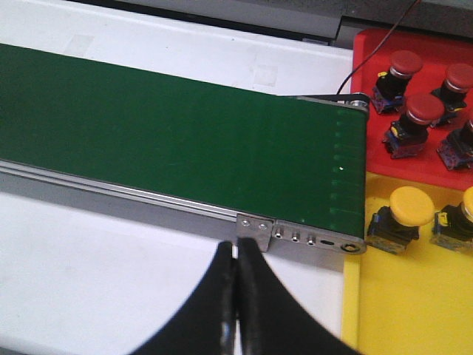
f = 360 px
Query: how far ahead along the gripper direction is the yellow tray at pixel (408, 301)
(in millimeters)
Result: 184 mm
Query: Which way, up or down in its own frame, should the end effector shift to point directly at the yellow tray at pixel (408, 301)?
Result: down
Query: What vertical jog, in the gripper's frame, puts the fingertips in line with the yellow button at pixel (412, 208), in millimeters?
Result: down by 72 mm
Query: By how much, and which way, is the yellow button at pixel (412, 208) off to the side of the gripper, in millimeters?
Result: right by 149 mm
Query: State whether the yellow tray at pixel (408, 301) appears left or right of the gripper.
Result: right
